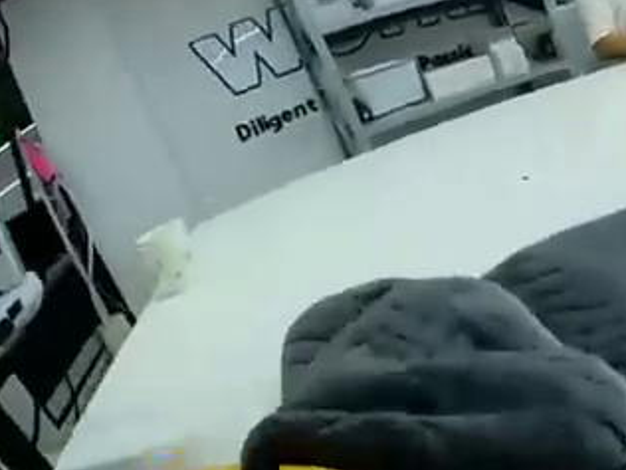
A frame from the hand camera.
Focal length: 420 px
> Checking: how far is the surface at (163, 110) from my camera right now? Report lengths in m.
2.407 m.
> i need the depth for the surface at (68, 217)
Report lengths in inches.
85.9 in.
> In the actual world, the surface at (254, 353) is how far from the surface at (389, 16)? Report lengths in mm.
2719 mm.
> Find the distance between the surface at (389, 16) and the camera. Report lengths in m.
2.475 m.
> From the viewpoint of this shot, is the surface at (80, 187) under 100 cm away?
No.
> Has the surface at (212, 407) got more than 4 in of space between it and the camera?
Yes.
